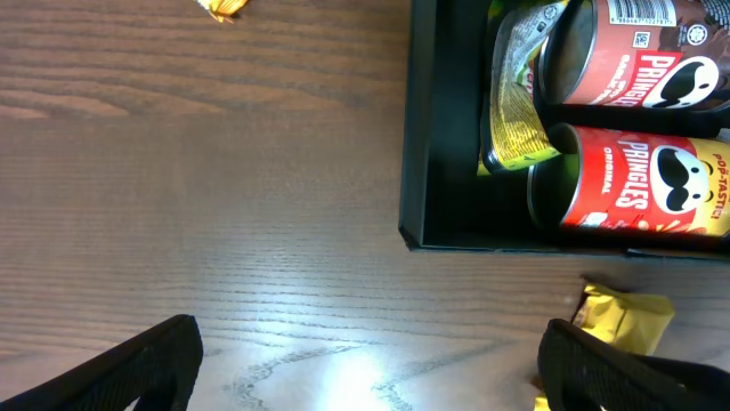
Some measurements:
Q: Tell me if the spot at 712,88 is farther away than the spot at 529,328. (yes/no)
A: No
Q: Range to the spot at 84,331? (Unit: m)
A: Approximately 0.285 m
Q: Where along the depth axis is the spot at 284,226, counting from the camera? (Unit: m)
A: Approximately 0.279 m
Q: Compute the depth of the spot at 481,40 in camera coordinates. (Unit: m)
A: Approximately 0.267 m
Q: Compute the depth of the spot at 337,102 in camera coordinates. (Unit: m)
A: Approximately 0.273 m
